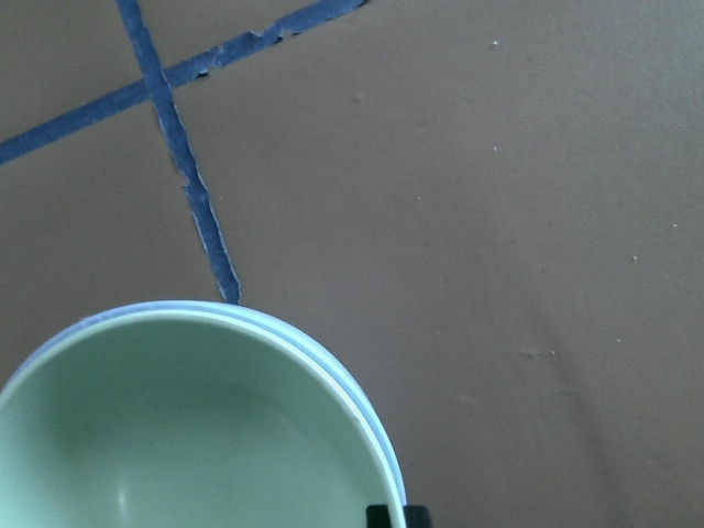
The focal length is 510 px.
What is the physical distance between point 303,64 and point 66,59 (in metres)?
0.109

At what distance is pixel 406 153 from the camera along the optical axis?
211 mm

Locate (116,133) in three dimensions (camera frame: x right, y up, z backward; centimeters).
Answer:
(-10.5, 5.7, -22.6)

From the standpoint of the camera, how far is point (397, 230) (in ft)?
0.692

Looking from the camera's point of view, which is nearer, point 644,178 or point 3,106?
point 644,178

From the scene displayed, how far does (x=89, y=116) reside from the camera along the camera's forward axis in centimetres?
22.7

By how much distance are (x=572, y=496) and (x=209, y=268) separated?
175 millimetres

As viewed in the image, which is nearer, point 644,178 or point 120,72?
point 644,178

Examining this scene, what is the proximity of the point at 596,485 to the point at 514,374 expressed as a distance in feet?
0.174

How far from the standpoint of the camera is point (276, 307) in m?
0.216

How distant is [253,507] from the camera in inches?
7.48

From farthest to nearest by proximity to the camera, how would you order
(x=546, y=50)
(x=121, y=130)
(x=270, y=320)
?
(x=121, y=130) > (x=546, y=50) > (x=270, y=320)

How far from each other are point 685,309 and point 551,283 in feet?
0.169

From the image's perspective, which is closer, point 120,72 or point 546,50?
point 546,50

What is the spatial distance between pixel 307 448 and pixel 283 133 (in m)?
0.128

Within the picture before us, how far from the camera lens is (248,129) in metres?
0.219

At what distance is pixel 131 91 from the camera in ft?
0.739

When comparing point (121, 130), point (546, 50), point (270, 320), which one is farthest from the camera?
point (121, 130)

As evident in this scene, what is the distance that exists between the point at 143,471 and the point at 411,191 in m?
0.149

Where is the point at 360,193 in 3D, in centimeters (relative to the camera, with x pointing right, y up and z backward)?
(0.3, 2.9, -21.3)

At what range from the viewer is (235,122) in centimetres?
22.0

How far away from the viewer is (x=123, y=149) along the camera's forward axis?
0.225m

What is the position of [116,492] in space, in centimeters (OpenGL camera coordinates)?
(-8.7, -8.5, -18.6)
